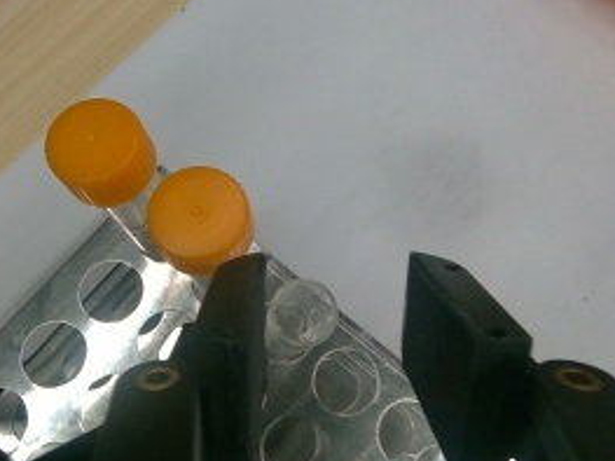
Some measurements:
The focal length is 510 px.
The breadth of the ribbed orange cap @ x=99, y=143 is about 2 centimeters.
